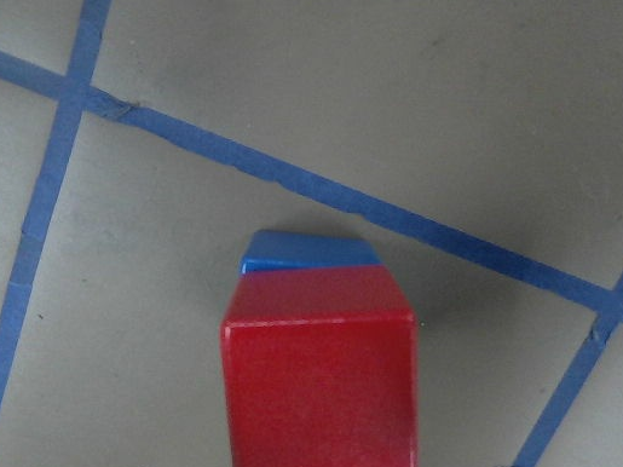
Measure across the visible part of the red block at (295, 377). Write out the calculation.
Actual size ≈ 4.8 cm
Edge pixels: (225, 380), (414, 373)
Apparent size = √((414 - 225)² + (380 - 373)²) = 189 px
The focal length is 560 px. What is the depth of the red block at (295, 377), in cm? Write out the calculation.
Distance from the camera = focal length × actual size / apparent size = 560 × 4.8 / 189 = 14.2 cm
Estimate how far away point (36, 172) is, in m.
0.229
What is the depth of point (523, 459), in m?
0.255
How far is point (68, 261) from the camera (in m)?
0.239
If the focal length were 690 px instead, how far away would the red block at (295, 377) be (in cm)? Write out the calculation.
Distance from the camera = focal length × actual size / apparent size = 690 × 4.8 / 189 = 17.5 cm
